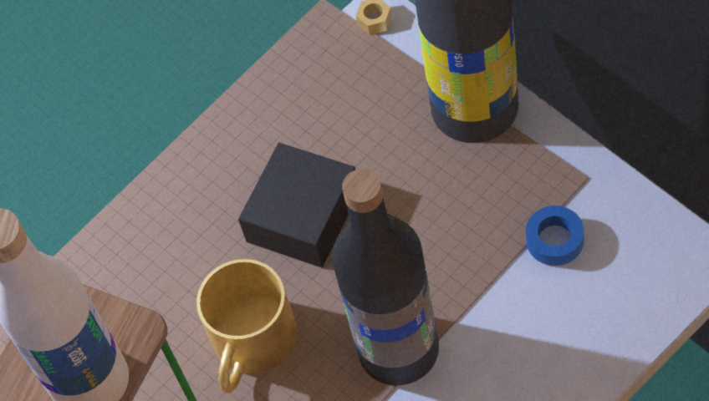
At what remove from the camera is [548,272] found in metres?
1.607

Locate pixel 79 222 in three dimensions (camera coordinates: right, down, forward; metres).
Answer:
(-0.394, 0.032, 2.447)

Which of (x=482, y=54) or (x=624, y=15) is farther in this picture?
(x=624, y=15)

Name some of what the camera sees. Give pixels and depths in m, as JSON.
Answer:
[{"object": "bottle", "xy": [384, 286], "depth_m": 1.400}]

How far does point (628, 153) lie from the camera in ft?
6.558

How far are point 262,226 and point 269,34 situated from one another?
100.2cm

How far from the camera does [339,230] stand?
5.404 ft

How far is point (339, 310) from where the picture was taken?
161.0 centimetres

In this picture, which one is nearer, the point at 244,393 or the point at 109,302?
the point at 109,302

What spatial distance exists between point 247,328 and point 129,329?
1.121ft

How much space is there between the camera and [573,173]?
1654mm

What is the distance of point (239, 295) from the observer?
5.297 ft

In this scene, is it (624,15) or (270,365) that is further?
(624,15)

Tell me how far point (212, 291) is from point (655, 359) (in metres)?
0.411

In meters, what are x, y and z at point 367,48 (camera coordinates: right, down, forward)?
(0.013, -0.156, 1.756)

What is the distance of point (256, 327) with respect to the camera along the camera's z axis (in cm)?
160.8

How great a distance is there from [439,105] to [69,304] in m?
0.614

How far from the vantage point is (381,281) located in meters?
1.397
